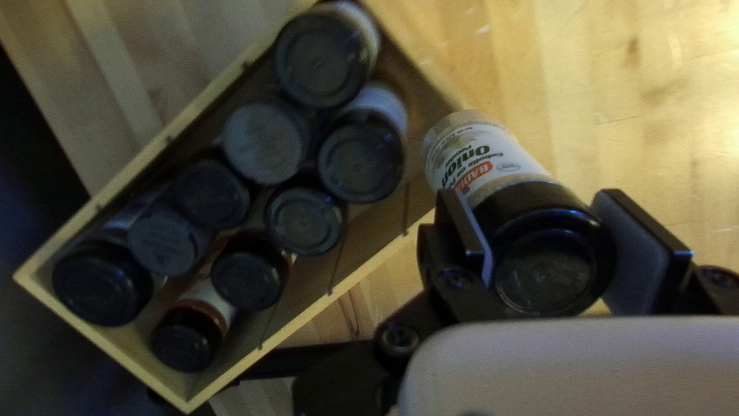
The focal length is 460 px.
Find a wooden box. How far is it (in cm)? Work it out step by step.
Location: (324, 275)
Edges: (111, 356), (429, 47)
Size in pixels = sqrt((429 - 111)^2 + (356 - 47)^2) = 443 px
Real size: about 27.9 cm
Depth = focal length * real size / size in pixels = 460 * 27.9 / 443 = 29.0 cm
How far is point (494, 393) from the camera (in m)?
0.069
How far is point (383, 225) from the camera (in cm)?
31.3
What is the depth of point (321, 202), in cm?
24.0
